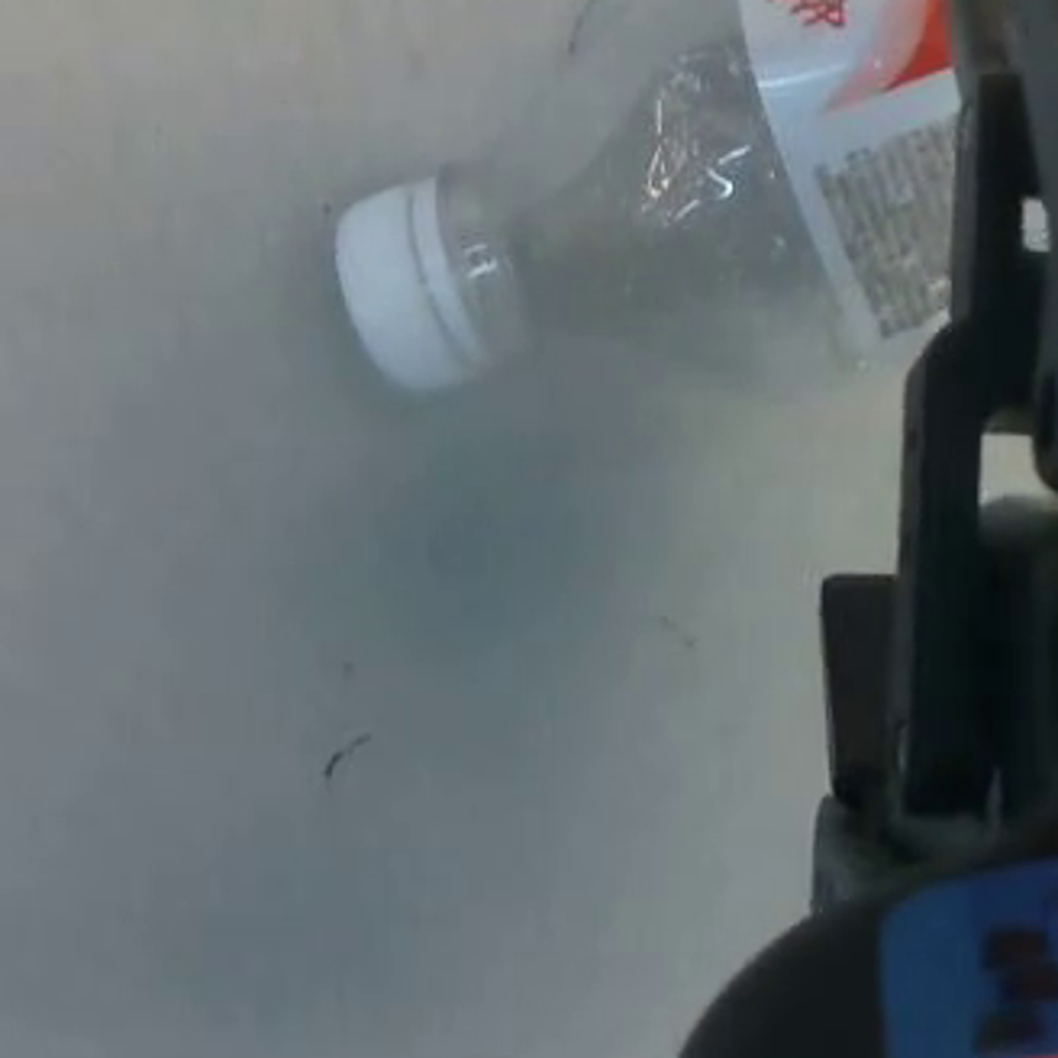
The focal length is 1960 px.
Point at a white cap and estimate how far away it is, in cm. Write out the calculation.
Location: (401, 282)
Edge pixels: (375, 194), (441, 389)
Span in pixels = sqrt((441 - 375)**2 + (389 - 194)**2) = 206 px
Real span ~ 3.1 cm
Depth = focal length * real span / span in pixels = 1960 * 3.1 / 206 = 29.5 cm
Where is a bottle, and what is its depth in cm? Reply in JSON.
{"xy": [724, 198], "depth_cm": 27.4}
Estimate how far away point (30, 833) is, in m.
0.42
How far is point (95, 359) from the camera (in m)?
0.35
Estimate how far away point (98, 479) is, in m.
0.37
